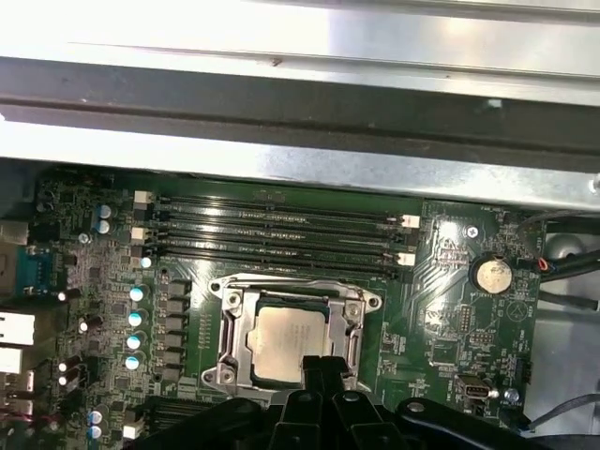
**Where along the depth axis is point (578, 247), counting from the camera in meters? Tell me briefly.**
Around 0.231 m.

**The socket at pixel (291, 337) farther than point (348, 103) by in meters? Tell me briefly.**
About 0.149 m.

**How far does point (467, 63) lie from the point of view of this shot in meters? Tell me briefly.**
Looks like 0.238 m.

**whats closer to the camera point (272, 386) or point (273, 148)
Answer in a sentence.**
Point (273, 148) is closer.

